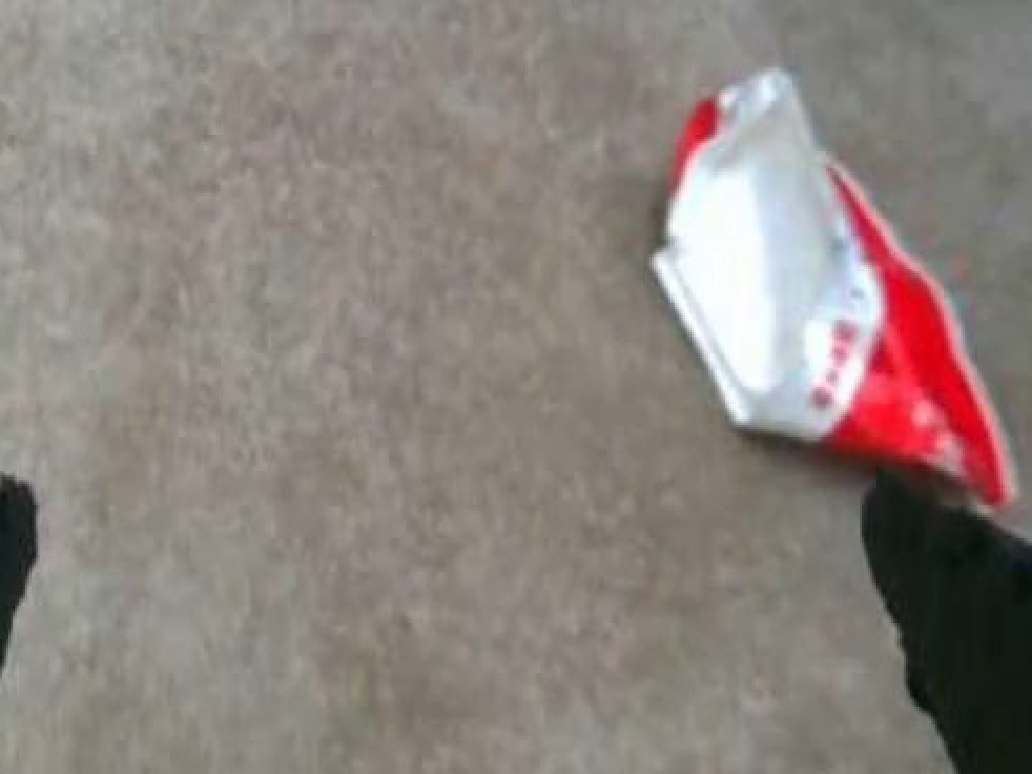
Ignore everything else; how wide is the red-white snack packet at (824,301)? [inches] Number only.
3.9

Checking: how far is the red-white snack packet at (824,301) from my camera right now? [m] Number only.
0.361

